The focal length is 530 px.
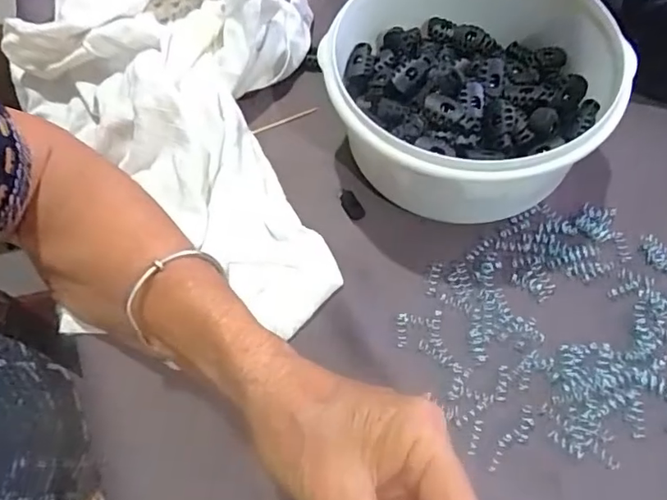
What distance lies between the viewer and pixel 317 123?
373mm

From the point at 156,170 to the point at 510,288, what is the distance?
23.2 centimetres

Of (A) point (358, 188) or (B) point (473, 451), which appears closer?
(B) point (473, 451)

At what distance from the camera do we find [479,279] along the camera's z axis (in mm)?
306

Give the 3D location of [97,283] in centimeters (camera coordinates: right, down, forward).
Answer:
(-12.0, 1.7, 28.3)

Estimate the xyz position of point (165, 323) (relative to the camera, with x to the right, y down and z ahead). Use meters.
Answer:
(-0.081, 0.036, 0.263)

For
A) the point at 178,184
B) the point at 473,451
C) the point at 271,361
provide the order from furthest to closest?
the point at 178,184
the point at 473,451
the point at 271,361

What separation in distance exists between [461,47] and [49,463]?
322 mm

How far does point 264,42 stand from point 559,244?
241mm

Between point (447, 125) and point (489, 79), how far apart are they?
0.042m

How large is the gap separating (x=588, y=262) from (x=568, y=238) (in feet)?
0.063

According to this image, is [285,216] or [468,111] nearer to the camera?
[468,111]

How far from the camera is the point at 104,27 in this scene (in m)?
0.351

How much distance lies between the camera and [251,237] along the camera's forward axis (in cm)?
32.7

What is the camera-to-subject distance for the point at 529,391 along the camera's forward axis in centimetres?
27.5

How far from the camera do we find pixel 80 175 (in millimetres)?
296

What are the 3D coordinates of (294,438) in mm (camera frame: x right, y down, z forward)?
(-15, 77, 218)

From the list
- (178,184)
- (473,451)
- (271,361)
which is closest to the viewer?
(271,361)

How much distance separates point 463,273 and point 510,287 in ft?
0.093

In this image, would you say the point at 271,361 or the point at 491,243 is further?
the point at 491,243

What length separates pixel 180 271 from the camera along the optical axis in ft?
0.878

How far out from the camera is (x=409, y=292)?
308 millimetres

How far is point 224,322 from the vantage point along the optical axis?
24.9cm
